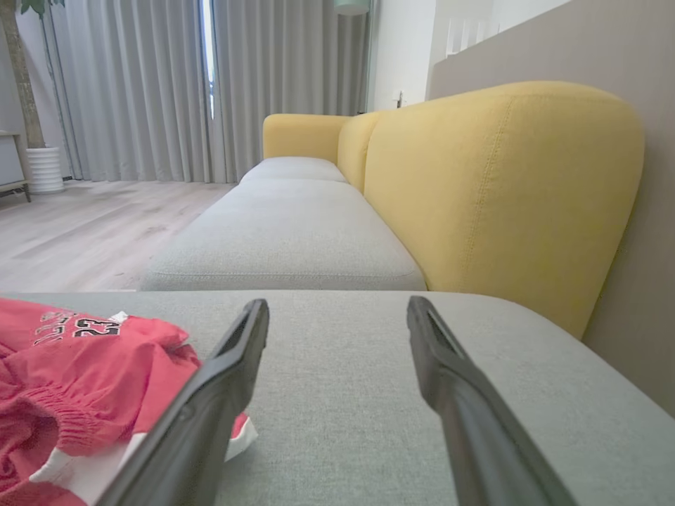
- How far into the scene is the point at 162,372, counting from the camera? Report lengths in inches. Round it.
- 8 in.
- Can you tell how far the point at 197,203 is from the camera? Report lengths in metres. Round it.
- 2.68 m.
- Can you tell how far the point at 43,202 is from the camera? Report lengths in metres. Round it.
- 2.55 m.
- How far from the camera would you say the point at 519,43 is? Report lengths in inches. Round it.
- 40 in.
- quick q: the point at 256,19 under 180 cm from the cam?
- Nope.
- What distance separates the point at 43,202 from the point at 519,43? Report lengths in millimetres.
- 3129 mm.
